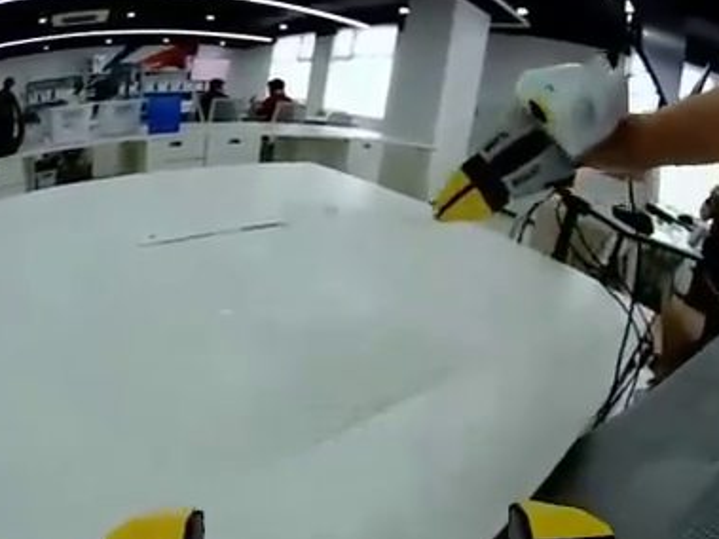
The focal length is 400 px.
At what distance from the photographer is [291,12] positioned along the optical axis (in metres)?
5.570

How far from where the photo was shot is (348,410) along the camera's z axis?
0.303m

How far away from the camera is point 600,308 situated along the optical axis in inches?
23.68

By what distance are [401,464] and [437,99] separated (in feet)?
14.399

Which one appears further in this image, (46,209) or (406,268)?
(46,209)

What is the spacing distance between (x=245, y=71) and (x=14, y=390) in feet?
22.613

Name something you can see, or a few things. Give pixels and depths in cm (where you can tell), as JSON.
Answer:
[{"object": "grey mesh chair", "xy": [683, 513]}, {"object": "white table", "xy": [114, 382], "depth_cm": 28.1}]

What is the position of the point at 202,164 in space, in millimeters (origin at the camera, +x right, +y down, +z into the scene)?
(-1013, -711, 2428)

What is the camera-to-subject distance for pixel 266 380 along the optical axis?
1.057 ft

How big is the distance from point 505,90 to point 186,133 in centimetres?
397.5

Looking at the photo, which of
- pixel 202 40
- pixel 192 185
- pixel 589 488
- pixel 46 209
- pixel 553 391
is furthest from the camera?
pixel 202 40

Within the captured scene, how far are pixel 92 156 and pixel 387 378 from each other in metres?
5.209

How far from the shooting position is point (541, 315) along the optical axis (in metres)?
0.530

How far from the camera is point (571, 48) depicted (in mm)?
3833

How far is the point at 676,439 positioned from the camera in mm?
185

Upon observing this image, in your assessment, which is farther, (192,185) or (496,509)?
(192,185)

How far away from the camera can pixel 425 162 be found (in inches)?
169.71

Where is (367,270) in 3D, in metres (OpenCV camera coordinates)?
(0.011, 0.001, 0.571)
